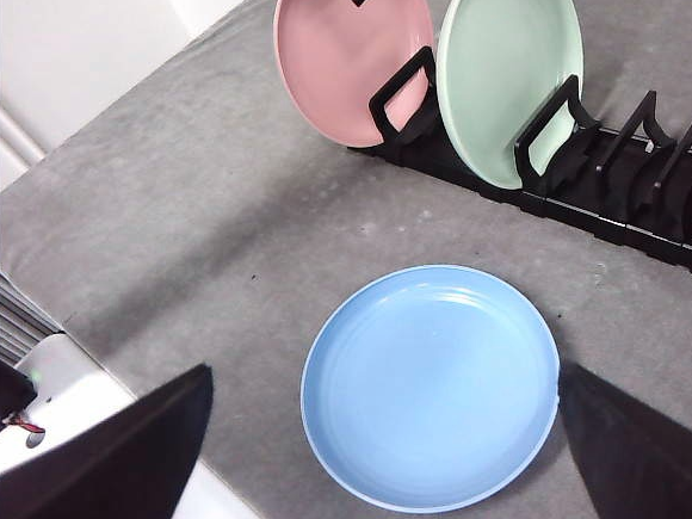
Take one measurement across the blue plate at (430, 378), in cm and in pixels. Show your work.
Actual size ~ 19.7 cm
Edge pixels: (429, 266), (429, 512)
Size in the image = 512 - 266 = 246 px
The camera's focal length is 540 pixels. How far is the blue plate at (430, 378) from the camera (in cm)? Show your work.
Depth = focal length * actual size / size in the image = 540 * 19.7 / 246 = 43.2 cm
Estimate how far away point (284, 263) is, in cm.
55.3
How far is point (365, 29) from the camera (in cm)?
57.6
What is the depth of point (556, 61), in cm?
52.6
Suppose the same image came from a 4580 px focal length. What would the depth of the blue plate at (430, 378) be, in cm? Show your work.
Depth = focal length * actual size / size in the image = 4580 * 19.7 / 246 = 366.8 cm
